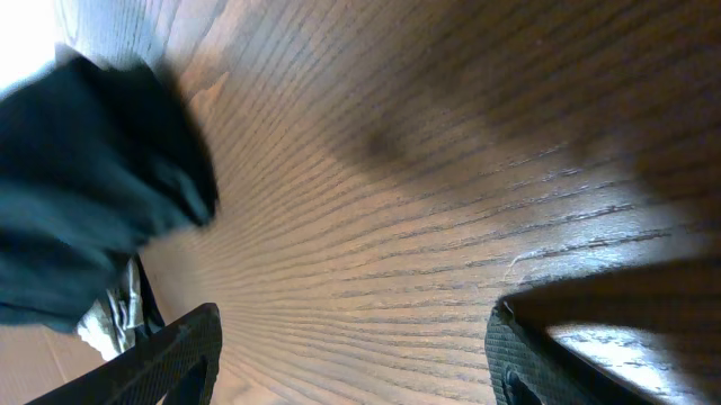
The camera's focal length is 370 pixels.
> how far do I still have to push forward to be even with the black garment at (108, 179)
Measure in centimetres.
Around 11.1cm to go.
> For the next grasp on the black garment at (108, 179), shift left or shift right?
The answer is left.
